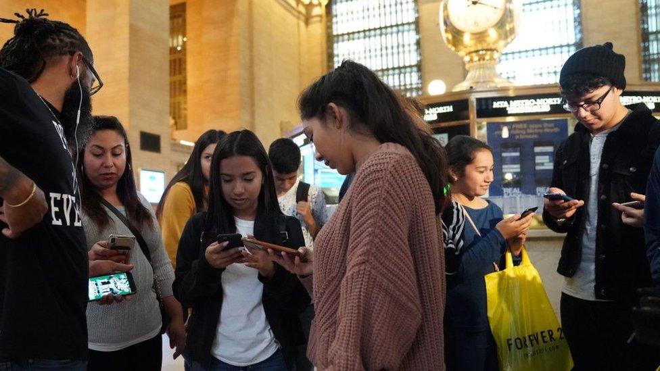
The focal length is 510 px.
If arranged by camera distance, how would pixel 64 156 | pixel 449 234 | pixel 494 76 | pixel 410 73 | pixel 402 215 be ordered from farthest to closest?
pixel 410 73
pixel 494 76
pixel 449 234
pixel 64 156
pixel 402 215

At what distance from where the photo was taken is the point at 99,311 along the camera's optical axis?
2.08 metres

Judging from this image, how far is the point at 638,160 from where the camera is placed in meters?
2.24

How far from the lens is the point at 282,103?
22.9 meters

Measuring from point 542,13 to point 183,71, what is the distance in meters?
16.2

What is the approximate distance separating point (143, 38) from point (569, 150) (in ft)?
50.0

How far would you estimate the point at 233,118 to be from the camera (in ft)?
64.3

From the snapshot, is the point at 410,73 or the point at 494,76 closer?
the point at 494,76

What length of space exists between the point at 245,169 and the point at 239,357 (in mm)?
793

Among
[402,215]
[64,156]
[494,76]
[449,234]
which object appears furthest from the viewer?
[494,76]

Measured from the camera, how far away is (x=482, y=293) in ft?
8.39

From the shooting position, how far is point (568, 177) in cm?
252

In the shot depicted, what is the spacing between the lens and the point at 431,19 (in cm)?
2264

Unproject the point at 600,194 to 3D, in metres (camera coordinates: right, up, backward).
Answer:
(1.24, -0.04, -2.34)

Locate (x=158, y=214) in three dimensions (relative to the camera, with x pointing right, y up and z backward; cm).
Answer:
(-111, -19, -331)

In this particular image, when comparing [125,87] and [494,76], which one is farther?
[125,87]

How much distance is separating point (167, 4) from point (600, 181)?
17.0 m

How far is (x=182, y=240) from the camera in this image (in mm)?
2273

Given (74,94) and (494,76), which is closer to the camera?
(74,94)

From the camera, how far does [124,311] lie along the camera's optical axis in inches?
83.7

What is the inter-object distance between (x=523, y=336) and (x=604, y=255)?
518 millimetres

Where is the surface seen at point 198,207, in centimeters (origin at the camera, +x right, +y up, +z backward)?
(-79, -13, -308)

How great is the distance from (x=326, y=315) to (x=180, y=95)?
21939mm
